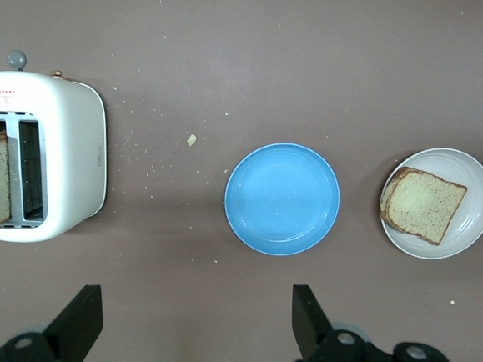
Q1. Distance, please: fingertips to the blue plate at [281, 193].
[A] 0.23 metres
[B] 0.07 metres
[C] 0.12 metres
[D] 0.42 metres
A1. [D] 0.42 metres

Q2. Distance, please: fingertips to the toaster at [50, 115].
[A] 0.57 metres
[B] 0.34 metres
A2. [B] 0.34 metres

